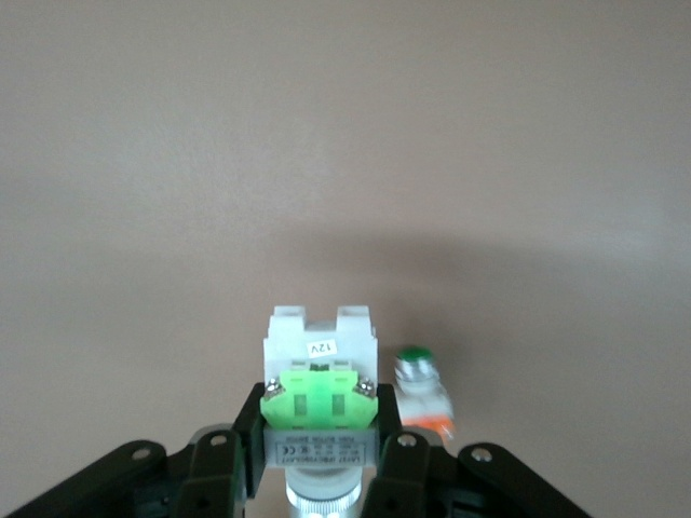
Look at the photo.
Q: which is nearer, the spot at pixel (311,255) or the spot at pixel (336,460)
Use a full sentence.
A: In the depth comparison of the spot at pixel (311,255) and the spot at pixel (336,460), the closer one is the spot at pixel (336,460).
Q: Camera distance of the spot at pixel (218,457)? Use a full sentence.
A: The scene depth at the spot at pixel (218,457) is 108 mm.
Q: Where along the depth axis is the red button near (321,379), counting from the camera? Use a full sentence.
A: The red button near (321,379) is at a depth of 136 mm.
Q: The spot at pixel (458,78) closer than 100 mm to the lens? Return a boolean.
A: false
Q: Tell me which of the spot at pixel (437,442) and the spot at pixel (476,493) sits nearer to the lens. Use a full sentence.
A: Of the two, the spot at pixel (437,442) and the spot at pixel (476,493), the one nearest the camera is the spot at pixel (476,493).
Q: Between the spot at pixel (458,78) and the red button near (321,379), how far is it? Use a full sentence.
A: Taking depth into account, the red button near (321,379) and the spot at pixel (458,78) are 247 mm apart.
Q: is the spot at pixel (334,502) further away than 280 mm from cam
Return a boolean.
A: false
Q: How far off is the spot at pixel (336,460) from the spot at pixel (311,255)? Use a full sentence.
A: The real-world distance between the spot at pixel (311,255) and the spot at pixel (336,460) is approximately 185 mm.
